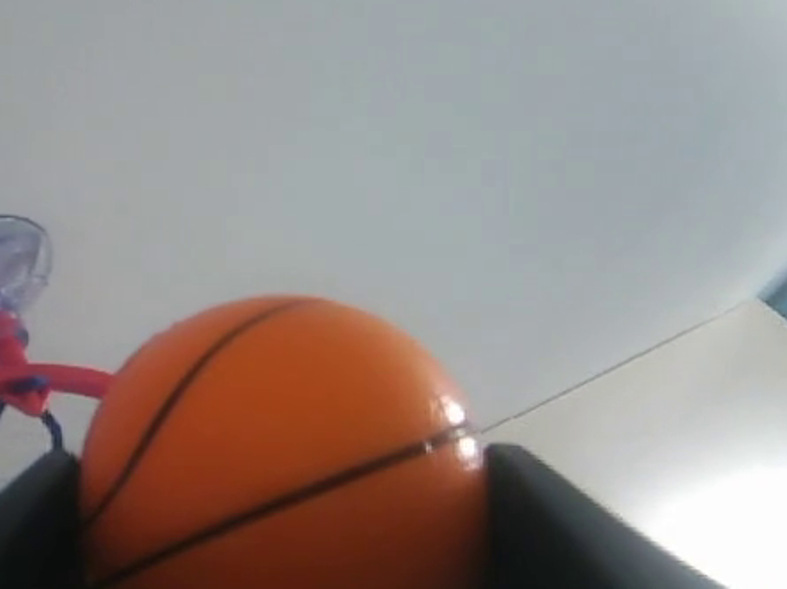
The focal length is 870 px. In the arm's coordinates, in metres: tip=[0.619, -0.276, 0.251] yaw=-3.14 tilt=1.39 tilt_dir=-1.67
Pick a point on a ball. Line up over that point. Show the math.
Ball: at (283, 519)
Going straight down, the gripper lands at: (291, 550)
Error right in the picture ≈ -0.009 m
Error up in the picture ≈ -0.012 m (measured parallel to the ground, though from here the point appears above the landing spot)
Picture right, in the arm's axes = (cos(yaw), sin(yaw)) = (cos(-3.14), sin(-3.14)) = (-1.000, -0.002)
Picture up, in the arm's axes = (-sin(yaw), cos(yaw)) = (0.002, -1.000)
Move = error right · picture right + error up · picture up = -0.009 · (-1.000, -0.002) + (-0.012) · (0.002, -1.000) = (0.009, 0.012) m
Target = tip + move = (0.619, -0.276) + (0.009, 0.012) = (0.628, -0.264) m
Distance to move = √(0.009² + 0.012²) = 0.015 m
Lined up before moving (within 0.02 m)? 0.015 < 0.02, so yes
